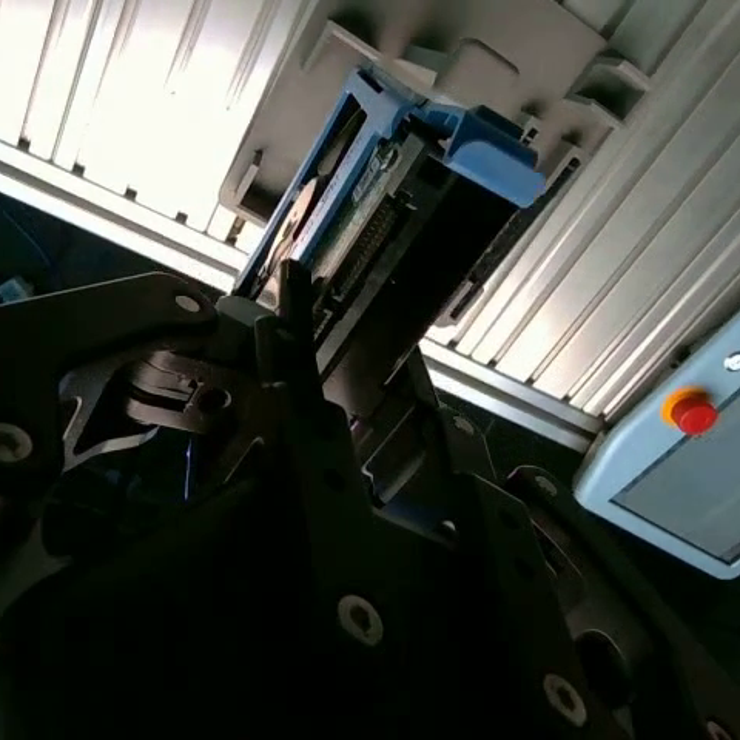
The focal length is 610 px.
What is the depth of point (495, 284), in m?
0.473
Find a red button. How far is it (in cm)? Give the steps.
Pixel: (692, 412)
Endpoints: (676, 425), (713, 406)
Size in pixels = sqrt((713 - 676)**2 + (425 - 406)**2) = 42 px
True size ~ 3.0 cm
Depth = focal length * true size / size in pixels = 610 * 3.0 / 42 = 43.6 cm
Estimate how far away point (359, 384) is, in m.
0.134
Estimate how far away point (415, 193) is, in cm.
12.0
